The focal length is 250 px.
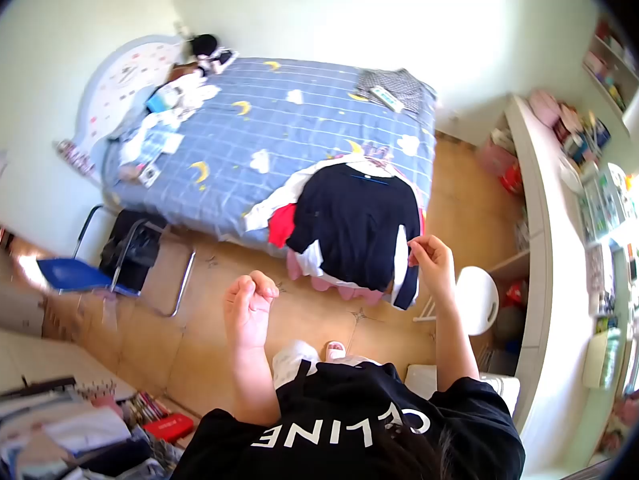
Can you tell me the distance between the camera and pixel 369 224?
103.8 cm

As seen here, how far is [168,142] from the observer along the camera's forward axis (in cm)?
127.4

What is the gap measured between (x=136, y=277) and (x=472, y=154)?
100.20 inches

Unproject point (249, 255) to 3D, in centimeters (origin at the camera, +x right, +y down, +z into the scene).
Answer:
(-45.9, 10.0, 158.0)

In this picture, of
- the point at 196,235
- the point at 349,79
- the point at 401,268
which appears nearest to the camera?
the point at 401,268

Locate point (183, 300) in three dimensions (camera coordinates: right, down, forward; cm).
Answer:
(-88.2, 40.0, 139.8)

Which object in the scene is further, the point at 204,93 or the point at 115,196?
the point at 204,93

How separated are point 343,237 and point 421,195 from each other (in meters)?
0.477

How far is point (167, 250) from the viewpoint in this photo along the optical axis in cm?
151.3

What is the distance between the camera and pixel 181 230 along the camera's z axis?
1571mm

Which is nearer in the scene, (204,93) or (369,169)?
(369,169)

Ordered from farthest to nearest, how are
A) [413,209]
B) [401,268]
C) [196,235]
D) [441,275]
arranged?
[196,235], [413,209], [401,268], [441,275]

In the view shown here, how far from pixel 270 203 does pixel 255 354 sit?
2.849 ft

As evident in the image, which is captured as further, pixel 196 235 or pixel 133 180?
pixel 196 235

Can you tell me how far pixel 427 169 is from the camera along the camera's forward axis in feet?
3.962

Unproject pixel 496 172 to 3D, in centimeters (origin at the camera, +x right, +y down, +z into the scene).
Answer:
(162.7, -60.9, 174.8)

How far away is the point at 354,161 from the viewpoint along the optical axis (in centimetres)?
117.3

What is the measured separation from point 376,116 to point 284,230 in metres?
0.884

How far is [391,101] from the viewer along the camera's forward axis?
1.336 metres

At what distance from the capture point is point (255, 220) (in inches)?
42.09

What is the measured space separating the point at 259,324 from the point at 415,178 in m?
1.101

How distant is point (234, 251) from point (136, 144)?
3.283ft

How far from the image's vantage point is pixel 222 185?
3.844 feet
